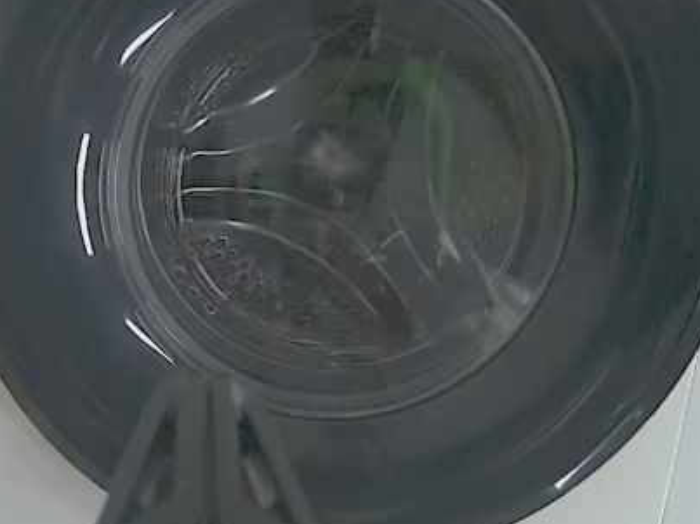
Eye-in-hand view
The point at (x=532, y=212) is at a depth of 56.9 cm.
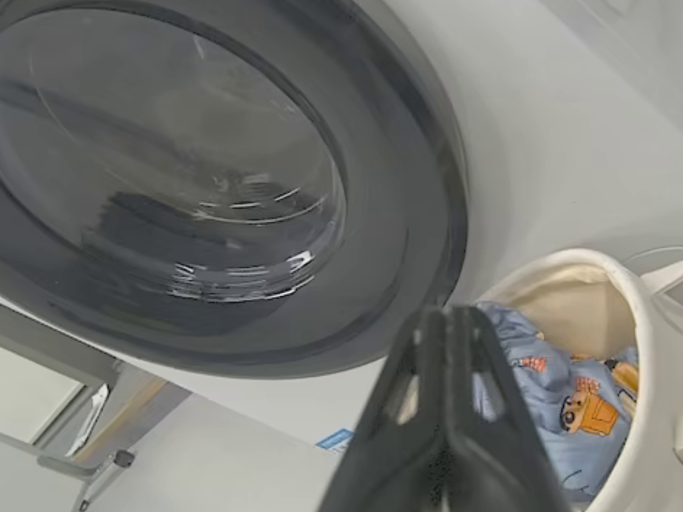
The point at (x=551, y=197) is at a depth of 54.5 cm.
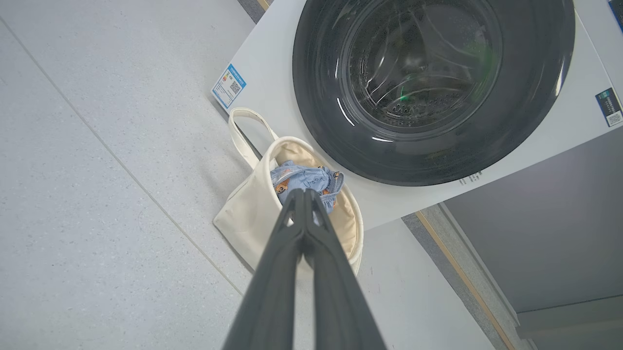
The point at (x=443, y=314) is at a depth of 121.0 cm.
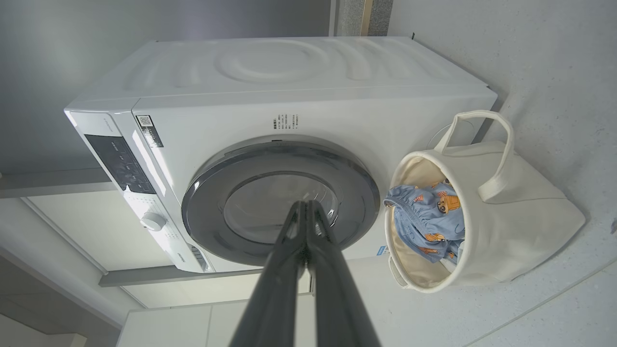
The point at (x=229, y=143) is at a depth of 46.5 cm.
